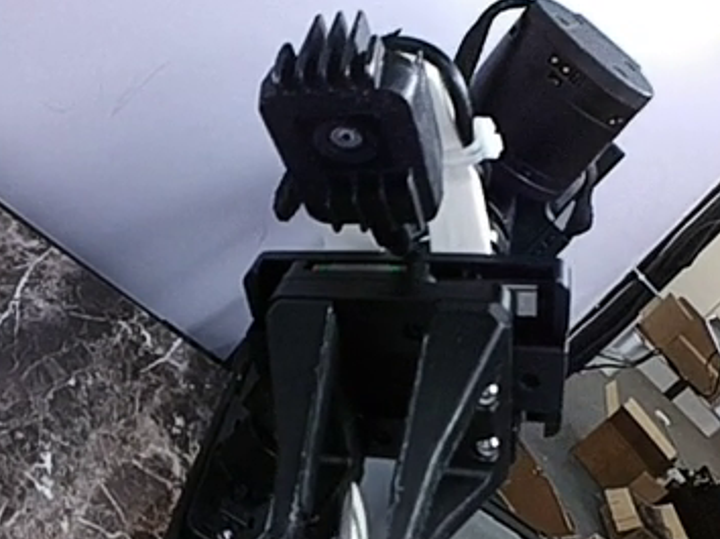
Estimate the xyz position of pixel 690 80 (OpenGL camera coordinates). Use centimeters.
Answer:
(34.1, 20.3, -65.6)

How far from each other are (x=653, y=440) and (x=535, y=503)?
1812mm

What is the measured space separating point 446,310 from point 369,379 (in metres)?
0.04

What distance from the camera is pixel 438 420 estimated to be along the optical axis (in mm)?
171

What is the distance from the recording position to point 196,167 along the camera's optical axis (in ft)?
2.37

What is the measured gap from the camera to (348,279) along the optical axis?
0.689ft

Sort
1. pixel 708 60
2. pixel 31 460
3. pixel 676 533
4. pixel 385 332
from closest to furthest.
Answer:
pixel 385 332
pixel 31 460
pixel 708 60
pixel 676 533

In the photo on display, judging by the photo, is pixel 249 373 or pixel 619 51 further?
pixel 249 373

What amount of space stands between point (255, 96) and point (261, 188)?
98 mm

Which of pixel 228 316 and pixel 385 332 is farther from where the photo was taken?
pixel 228 316

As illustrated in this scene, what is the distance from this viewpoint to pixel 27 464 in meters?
0.46

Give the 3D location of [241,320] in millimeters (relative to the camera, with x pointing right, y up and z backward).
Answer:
(-135, -57, -785)

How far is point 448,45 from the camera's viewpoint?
66.2 cm

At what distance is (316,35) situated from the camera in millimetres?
154

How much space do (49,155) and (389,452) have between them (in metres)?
0.64

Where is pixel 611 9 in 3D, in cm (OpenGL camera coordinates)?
(24.8, 26.4, -63.7)

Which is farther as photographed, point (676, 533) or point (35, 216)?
point (676, 533)

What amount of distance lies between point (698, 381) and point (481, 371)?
27.82 inches

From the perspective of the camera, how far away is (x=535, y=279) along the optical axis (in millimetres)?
204

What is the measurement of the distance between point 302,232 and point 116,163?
217 millimetres

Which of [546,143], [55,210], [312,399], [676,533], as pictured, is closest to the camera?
[312,399]

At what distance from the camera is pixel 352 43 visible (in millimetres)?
148

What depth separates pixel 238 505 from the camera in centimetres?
56.3
